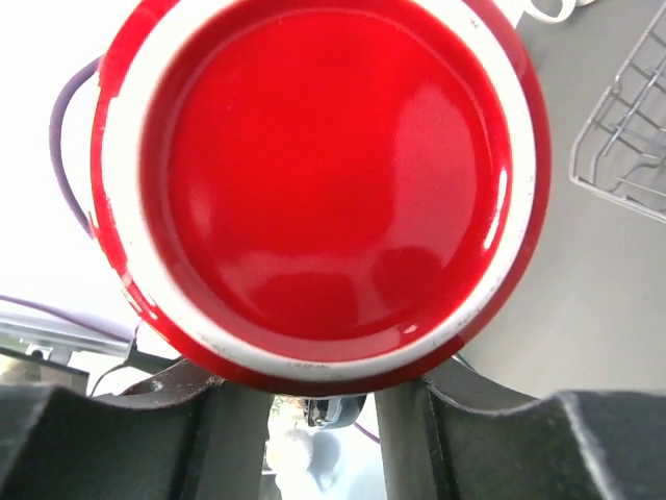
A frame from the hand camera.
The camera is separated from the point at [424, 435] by 6.4 cm.
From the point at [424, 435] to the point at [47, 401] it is 5.2 cm.
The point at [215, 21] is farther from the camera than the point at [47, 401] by 3.6 cm.
